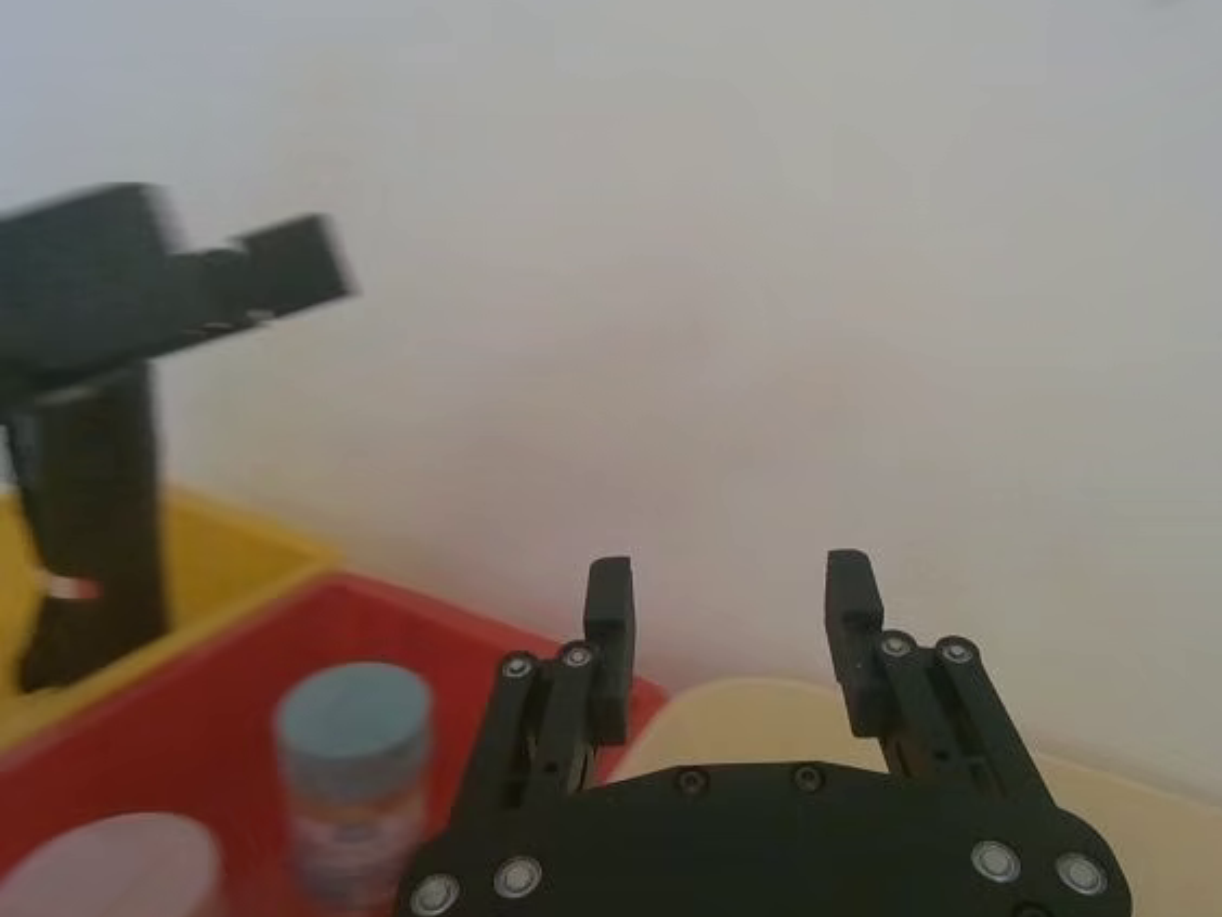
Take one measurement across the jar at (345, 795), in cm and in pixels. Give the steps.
Real span ≈ 4.5 cm
Endpoints: (287, 795), (425, 795)
Apparent span = 425 − 287 = 138 px
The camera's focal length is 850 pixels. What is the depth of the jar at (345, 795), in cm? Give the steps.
Distance from the camera = focal length × real span / apparent span = 850 × 4.5 / 138 = 27.7 cm
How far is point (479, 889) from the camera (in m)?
0.100
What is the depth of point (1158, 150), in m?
0.258
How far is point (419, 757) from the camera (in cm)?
29.0
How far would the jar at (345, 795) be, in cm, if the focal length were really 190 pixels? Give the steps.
Distance from the camera = focal length × real span / apparent span = 190 × 4.5 / 138 = 6.2 cm
